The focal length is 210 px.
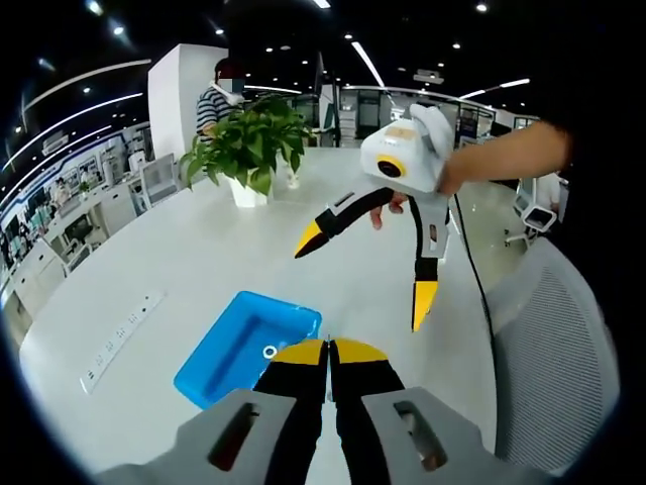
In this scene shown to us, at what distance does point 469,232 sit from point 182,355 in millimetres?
2576

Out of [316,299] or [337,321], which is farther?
[316,299]

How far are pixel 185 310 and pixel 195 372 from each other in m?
0.152

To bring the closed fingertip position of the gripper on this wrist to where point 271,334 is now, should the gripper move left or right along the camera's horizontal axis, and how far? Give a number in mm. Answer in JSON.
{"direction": "left", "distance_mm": 83}

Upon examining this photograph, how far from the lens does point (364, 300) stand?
32.8cm

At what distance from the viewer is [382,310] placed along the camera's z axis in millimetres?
308

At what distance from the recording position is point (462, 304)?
0.987ft

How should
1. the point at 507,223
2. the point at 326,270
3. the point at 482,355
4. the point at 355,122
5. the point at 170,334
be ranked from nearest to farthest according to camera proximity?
1. the point at 482,355
2. the point at 170,334
3. the point at 326,270
4. the point at 507,223
5. the point at 355,122

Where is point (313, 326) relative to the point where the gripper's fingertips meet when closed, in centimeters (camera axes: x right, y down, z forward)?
(-2.0, 3.7, 11.7)

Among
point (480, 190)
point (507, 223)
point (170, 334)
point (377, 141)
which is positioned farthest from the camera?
point (480, 190)

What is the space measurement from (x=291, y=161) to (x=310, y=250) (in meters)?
0.407

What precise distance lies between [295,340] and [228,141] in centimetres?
48.8

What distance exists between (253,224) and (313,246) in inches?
14.04

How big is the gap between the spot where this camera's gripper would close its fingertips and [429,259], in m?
0.125

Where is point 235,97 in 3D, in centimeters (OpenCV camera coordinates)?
(-62.3, -98.6, 109.9)

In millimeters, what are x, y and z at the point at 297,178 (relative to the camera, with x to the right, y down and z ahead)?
(-113, -240, 759)

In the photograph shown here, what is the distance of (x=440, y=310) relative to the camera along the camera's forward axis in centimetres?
29.7

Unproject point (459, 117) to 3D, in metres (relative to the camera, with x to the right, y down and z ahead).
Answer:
(3.664, -3.492, 4.339)

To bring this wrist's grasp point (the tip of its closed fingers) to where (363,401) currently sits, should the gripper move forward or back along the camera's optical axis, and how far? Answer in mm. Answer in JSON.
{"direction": "back", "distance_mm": 64}

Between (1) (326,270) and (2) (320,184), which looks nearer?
(1) (326,270)

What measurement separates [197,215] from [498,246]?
2581 millimetres

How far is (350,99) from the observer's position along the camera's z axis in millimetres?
5022

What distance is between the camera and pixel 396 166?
16.2 cm

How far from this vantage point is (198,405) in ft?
0.444

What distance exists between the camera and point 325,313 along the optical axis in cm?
30.8

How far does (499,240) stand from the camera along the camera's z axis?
1.866 meters
